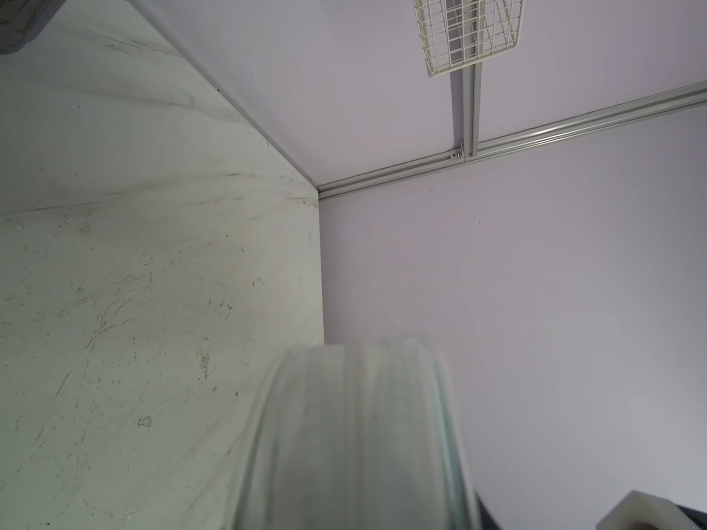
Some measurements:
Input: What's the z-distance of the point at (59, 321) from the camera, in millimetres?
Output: Roughly 259 mm.
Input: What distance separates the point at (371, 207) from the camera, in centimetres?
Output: Roughly 81.0 cm.
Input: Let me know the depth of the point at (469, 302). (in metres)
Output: Roughly 0.683 m.
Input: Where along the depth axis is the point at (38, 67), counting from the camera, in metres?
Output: Roughly 0.267 m.
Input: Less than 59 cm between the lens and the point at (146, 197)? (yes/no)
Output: Yes.
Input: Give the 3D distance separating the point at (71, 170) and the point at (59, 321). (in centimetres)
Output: Roughly 12.4 cm.
